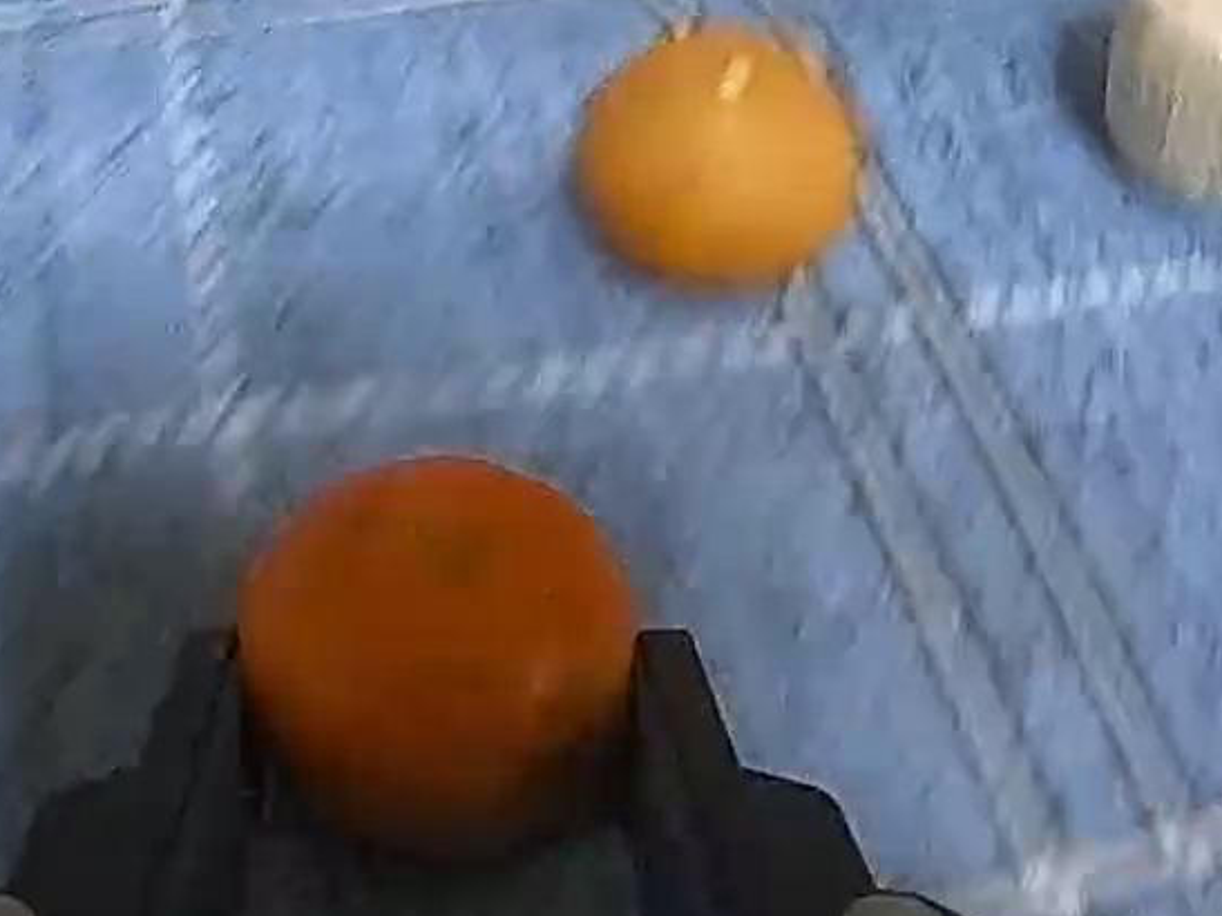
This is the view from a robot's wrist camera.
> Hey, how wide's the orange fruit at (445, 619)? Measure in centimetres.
~3.2 cm.
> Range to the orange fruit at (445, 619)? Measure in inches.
~4.2 in.
